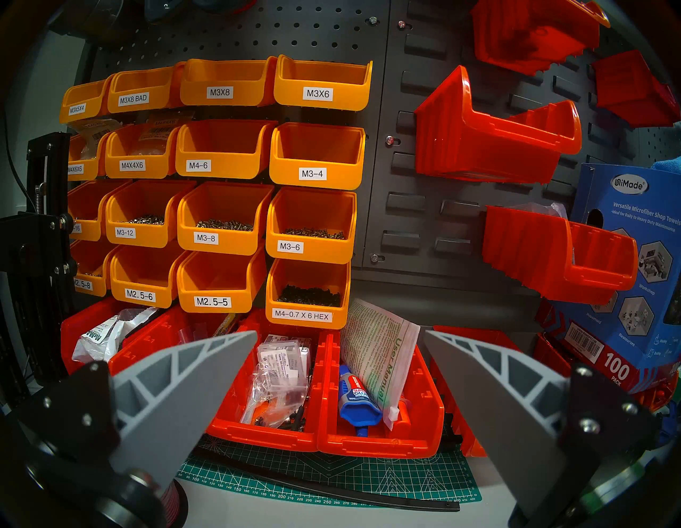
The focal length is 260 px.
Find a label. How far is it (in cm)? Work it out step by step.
Location: (310, 94)
Edges: (302, 93), (333, 94)
Apparent span = √((333 - 302)² + (94 - 93)²) = 31 px
Actual span ≈ 2.9 cm
Depth = focal length · actual span / apparent span = 260 · 2.9 / 31 = 24.3 cm
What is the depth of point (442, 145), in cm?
22.0
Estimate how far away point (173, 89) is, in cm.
23.0
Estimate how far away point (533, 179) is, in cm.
19.0
